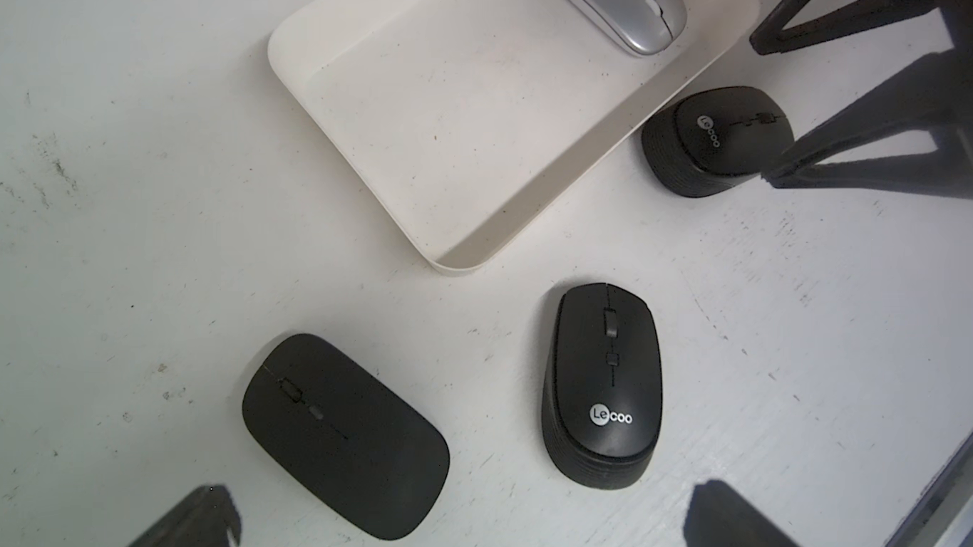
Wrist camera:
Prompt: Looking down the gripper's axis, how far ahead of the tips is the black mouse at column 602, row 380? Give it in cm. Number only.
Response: 12.2

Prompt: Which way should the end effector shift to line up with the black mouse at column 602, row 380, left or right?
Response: right

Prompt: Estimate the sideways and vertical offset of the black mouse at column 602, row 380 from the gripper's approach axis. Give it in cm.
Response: 6.9 to the right / 8.3 down

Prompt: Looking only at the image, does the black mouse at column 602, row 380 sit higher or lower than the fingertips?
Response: higher

